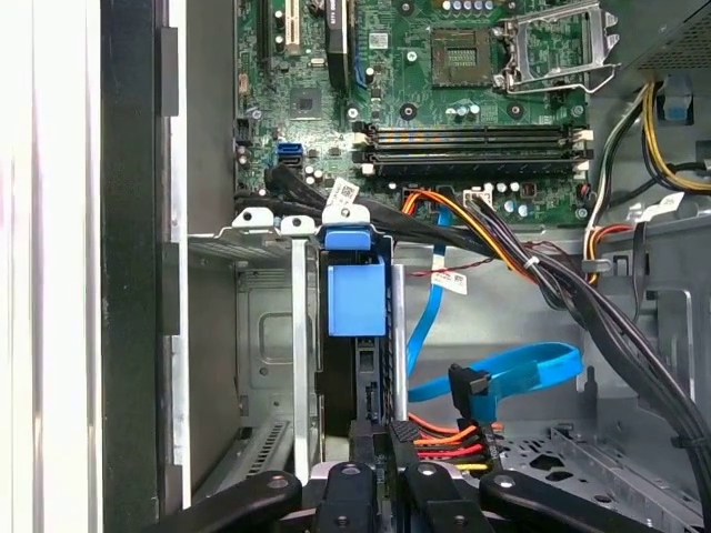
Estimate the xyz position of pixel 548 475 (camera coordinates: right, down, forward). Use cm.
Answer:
(11.2, 11.8, 25.1)

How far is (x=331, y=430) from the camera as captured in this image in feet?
0.545

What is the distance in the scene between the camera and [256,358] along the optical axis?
1.039 feet

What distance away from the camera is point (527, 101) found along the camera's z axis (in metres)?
0.306

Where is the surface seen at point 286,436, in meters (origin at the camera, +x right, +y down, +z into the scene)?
(-0.041, 0.102, 0.271)

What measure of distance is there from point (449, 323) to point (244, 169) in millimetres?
181

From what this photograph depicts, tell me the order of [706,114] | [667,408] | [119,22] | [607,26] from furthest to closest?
[706,114] > [607,26] > [667,408] > [119,22]

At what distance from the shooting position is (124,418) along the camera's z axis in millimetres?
145

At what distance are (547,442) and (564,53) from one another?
0.882ft

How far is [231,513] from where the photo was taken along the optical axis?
0.094 meters

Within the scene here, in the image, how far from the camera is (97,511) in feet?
1.047

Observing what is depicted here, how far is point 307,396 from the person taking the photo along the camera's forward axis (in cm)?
16.5

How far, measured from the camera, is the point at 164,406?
14.9 cm

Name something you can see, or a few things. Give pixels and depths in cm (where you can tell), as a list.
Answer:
- disk [356,300]: 16.3 cm
- blue cable [511,373]
- metal drive cage [300,355]: 16.5 cm

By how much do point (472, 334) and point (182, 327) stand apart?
22.4cm

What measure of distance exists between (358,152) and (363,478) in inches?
9.02

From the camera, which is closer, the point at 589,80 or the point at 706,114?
the point at 589,80

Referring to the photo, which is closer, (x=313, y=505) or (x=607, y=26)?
(x=313, y=505)
